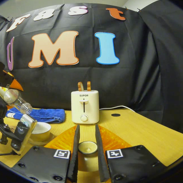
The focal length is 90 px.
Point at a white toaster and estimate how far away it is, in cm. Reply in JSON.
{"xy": [85, 107], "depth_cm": 38.7}
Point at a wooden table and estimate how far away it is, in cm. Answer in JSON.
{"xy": [147, 132], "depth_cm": 24.6}
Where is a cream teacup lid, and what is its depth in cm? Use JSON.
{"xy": [87, 148], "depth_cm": 9.2}
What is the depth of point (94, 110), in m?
0.388
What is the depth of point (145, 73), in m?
0.589
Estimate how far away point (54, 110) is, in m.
0.525
